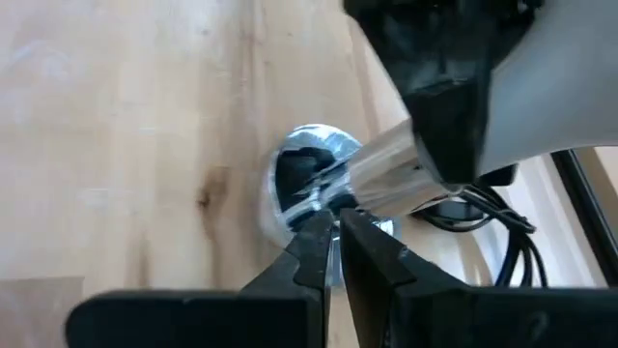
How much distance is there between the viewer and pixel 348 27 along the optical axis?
296 millimetres

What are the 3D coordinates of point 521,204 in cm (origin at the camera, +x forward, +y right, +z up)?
(33.1, 22.5, -3.1)

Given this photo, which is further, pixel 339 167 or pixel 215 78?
pixel 215 78

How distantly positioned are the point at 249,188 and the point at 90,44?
0.383 ft

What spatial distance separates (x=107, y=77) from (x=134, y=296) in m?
0.172

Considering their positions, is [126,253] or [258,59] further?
[258,59]

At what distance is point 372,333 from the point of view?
0.073m

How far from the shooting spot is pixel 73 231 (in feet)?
0.448

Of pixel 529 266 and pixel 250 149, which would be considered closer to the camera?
pixel 250 149

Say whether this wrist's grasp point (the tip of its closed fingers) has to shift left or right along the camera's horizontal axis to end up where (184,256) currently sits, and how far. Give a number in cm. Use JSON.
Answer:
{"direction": "left", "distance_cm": 7.2}

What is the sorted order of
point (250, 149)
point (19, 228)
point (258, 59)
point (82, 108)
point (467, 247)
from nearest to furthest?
point (19, 228), point (82, 108), point (250, 149), point (258, 59), point (467, 247)

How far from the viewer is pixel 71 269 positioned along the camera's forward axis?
132 mm

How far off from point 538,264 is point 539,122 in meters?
0.252

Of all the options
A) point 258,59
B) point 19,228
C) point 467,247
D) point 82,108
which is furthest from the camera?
point 467,247

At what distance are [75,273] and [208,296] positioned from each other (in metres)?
0.131

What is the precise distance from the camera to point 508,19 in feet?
0.297

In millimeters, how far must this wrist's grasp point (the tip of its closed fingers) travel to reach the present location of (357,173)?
41

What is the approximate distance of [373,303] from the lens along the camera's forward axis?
0.231 feet

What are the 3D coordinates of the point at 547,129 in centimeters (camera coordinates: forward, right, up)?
(9.5, 7.2, 1.4)

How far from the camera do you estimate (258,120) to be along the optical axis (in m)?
0.207

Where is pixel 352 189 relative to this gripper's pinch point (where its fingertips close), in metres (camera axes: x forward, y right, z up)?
(0.035, 0.009, 0.012)

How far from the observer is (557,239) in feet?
1.117

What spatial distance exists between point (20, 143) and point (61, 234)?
46 mm

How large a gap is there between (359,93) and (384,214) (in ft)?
0.491

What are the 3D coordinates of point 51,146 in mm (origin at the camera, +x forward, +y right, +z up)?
(144, -119, 13)

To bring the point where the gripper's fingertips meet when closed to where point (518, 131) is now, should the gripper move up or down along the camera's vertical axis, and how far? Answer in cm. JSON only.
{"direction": "up", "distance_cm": 3.2}

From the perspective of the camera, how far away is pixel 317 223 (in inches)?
3.67
